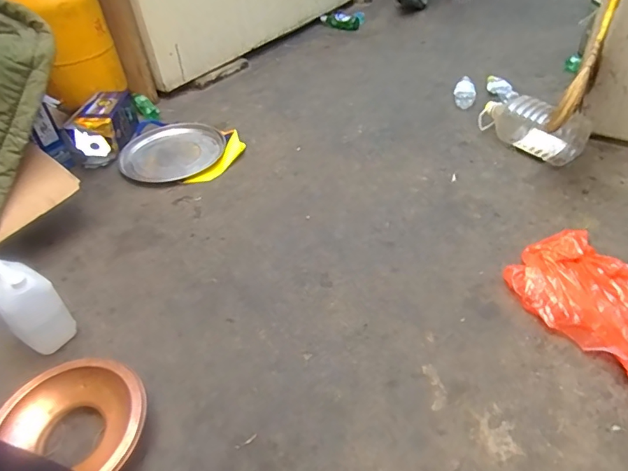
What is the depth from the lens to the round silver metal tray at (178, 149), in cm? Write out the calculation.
Edge pixels: (118, 166), (226, 139)
Real span across the view ~ 41.4 cm
Span in pixels = sqrt((226 - 118)**2 + (166 - 139)**2) = 111 px
Focal length ~ 460 px
Distance from the camera = focal length * real span / span in pixels = 460 * 41.4 / 111 = 171.6 cm
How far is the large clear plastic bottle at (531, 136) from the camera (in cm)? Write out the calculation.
Edge pixels: (488, 102), (584, 148)
Real span across the view ~ 35.8 cm
Span in pixels = sqrt((584 - 488)**2 + (148 - 102)**2) = 106 px
Distance from the camera = focal length * real span / span in pixels = 460 * 35.8 / 106 = 155.4 cm
